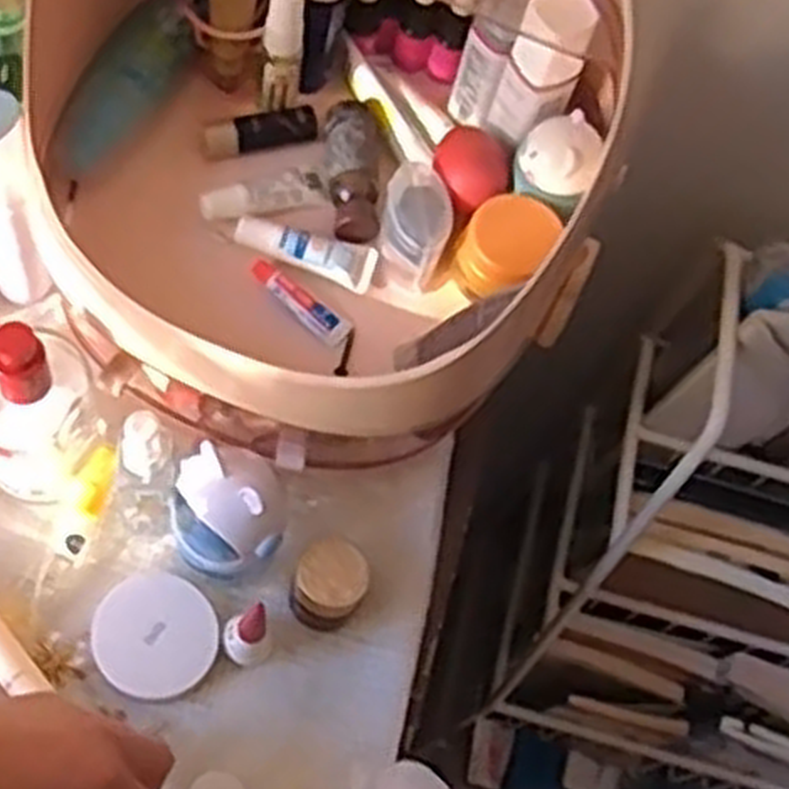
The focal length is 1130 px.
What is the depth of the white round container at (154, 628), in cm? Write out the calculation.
Opposite edges: (154, 570), (154, 703)
True size ≈ 7.7 cm
Size in the image = 703 − 570 = 133 px
Depth = focal length × true size / size in the image = 1130 × 7.7 / 133 = 65.4 cm
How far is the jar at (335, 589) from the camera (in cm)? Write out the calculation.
Opposite edges: (330, 537), (330, 631)
True size ≈ 5.4 cm
Size in the image = 631 − 537 = 94 px
Depth = focal length × true size / size in the image = 1130 × 5.4 / 94 = 64.9 cm
